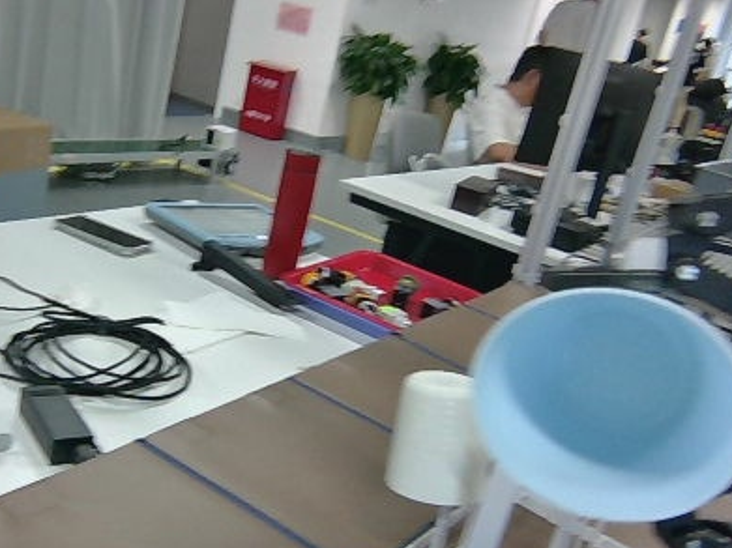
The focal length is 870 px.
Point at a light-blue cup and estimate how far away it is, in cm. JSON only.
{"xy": [616, 404], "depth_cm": 34.9}
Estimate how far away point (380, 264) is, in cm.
160.1
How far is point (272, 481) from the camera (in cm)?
76.5
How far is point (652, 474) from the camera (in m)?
0.328
